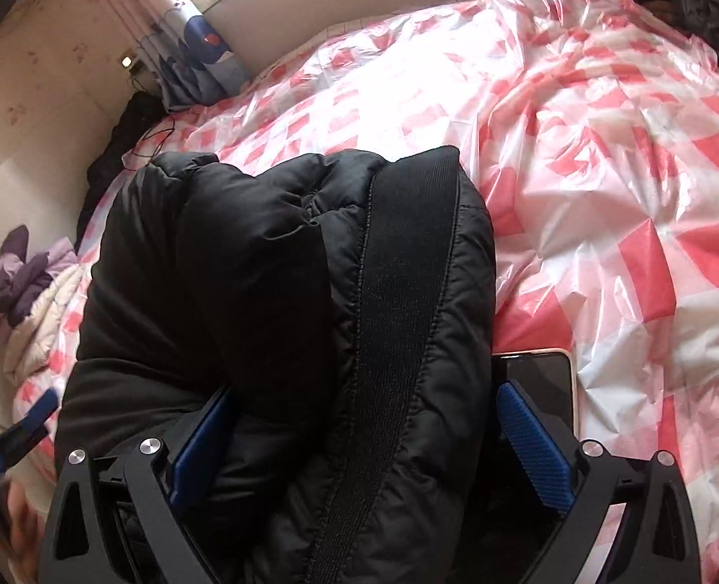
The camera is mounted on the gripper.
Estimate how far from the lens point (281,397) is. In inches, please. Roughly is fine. 4 in
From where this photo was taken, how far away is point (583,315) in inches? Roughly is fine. 5 in
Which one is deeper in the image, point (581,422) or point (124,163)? point (124,163)
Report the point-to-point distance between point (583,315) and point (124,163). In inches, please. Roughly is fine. 49 in
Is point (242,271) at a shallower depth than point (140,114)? yes
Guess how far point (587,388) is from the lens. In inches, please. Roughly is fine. 5 in
